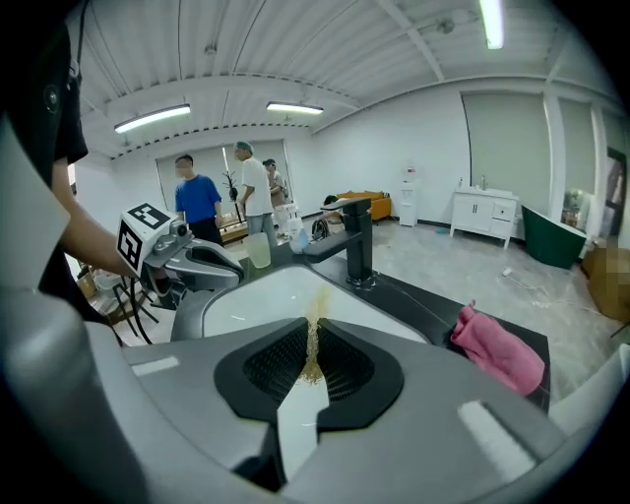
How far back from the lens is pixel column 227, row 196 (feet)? 11.4 feet
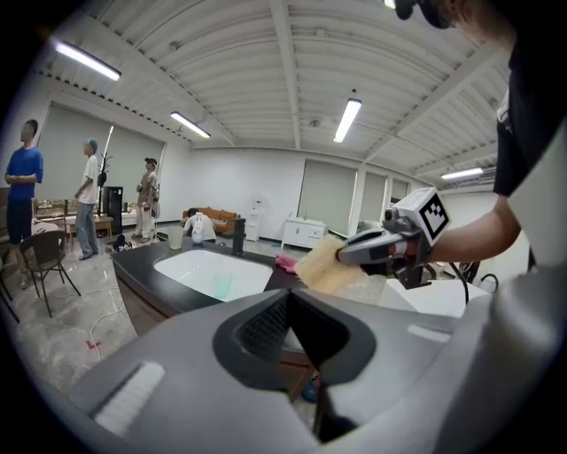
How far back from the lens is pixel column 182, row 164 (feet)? 12.0 feet
